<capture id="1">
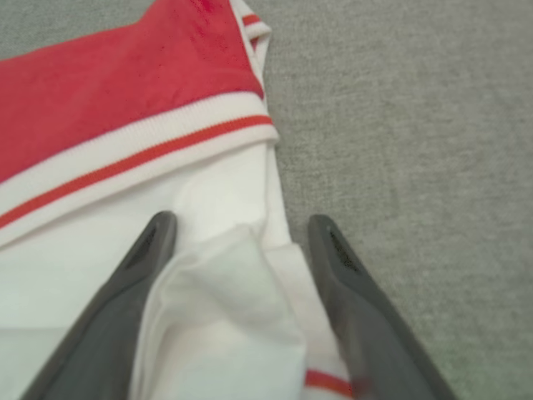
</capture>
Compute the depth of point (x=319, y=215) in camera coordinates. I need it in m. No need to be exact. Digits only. 0.09
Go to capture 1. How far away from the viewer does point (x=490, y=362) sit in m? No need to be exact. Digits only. 0.08
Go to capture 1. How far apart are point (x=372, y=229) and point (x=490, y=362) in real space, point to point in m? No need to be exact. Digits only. 0.04
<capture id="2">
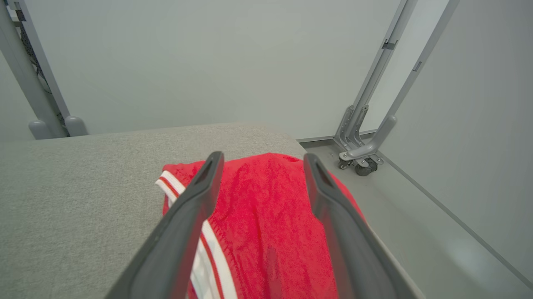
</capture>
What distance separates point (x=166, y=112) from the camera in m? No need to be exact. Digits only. 0.61
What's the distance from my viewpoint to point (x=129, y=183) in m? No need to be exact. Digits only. 0.25
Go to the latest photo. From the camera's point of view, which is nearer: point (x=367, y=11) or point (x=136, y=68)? point (x=136, y=68)
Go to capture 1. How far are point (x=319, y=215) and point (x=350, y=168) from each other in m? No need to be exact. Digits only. 0.02
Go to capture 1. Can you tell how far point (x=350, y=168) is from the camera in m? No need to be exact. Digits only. 0.10
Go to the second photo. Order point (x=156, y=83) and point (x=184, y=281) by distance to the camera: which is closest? point (x=184, y=281)
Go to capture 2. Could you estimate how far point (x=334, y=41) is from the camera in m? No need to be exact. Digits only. 0.65
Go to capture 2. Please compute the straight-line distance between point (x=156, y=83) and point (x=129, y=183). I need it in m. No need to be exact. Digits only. 0.39
